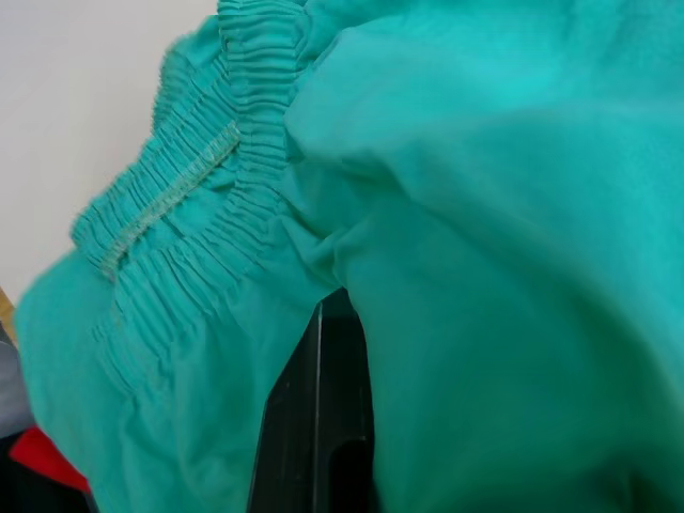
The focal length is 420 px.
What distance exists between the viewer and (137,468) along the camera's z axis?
0.318 ft

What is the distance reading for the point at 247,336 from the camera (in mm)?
100

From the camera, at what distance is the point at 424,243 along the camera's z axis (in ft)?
0.219

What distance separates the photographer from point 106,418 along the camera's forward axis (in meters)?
0.108

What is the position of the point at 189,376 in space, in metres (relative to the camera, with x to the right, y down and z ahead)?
(-0.036, 0.029, 0.099)

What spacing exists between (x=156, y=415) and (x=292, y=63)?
9.7cm

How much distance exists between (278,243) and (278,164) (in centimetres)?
2.2

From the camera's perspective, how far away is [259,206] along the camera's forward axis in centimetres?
11.3

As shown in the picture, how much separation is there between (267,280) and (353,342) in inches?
1.65

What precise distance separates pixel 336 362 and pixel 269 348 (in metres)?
0.034

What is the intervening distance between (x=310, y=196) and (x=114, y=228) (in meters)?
0.076

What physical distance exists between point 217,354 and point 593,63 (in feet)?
0.325

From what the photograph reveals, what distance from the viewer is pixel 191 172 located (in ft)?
0.420

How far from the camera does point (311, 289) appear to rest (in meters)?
0.097

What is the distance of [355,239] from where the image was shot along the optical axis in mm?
77

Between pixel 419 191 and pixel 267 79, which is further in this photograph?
pixel 267 79

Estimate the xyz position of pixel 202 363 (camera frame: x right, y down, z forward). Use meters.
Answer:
(-0.034, 0.026, 0.100)

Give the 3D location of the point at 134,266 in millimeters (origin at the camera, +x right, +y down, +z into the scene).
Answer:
(-60, 4, 120)

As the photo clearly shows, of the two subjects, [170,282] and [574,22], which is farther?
[170,282]

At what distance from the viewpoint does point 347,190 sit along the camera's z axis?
3.37 inches

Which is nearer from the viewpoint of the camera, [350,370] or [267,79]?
[350,370]
